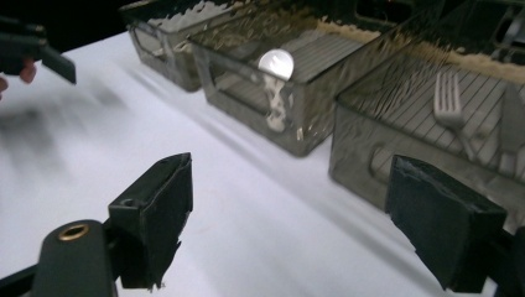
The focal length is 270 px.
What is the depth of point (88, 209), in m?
0.225
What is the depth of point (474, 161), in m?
0.126
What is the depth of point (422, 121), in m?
0.258
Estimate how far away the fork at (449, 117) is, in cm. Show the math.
True size ≈ 2.5 cm
Opposite edges: (437, 120), (462, 115)
Size in the image = √((462 − 437)² + (120 − 115)²) = 25 px
Depth = focal length × true size ÷ size in the image = 270 × 2.5 ÷ 25 = 27.0 cm
